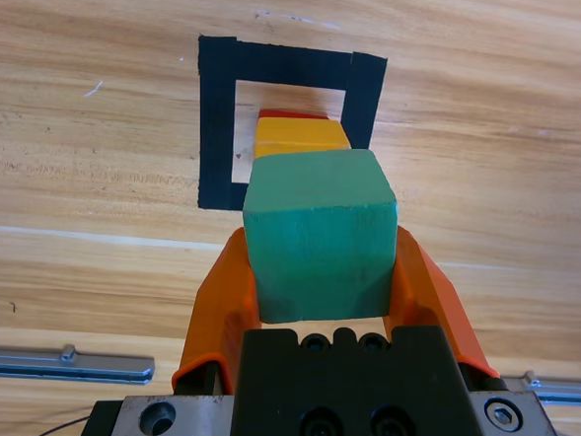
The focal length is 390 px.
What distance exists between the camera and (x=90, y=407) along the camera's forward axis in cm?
34.6

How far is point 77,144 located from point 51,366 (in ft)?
0.601

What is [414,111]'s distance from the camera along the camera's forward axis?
0.227 m

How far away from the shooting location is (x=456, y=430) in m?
0.061

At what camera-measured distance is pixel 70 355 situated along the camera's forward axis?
305 millimetres

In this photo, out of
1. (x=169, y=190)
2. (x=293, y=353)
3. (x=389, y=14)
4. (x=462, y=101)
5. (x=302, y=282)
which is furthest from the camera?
(x=169, y=190)

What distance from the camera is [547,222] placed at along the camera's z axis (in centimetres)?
26.5

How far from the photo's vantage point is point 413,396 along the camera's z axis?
6.7cm

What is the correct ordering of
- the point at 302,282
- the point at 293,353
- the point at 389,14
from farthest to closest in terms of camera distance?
the point at 389,14
the point at 302,282
the point at 293,353

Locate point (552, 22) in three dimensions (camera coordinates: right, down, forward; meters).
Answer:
(0.141, -0.106, 0.205)

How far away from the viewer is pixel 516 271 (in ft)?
0.936

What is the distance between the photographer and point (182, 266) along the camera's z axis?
276mm

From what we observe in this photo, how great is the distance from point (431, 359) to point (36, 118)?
24.5 cm

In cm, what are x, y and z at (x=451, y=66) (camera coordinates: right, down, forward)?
(9.0, -8.5, 21.5)

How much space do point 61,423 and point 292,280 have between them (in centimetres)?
36.4

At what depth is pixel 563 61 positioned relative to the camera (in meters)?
0.215

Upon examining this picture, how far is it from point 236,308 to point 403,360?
0.144 ft

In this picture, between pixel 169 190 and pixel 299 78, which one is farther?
pixel 169 190

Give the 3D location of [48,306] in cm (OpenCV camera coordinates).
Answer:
(-18.1, 6.6, 29.0)

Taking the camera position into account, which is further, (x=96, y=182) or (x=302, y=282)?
(x=96, y=182)

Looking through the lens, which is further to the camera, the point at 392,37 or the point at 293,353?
the point at 392,37

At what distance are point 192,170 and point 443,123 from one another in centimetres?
15.5

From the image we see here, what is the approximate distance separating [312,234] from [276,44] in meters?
0.142
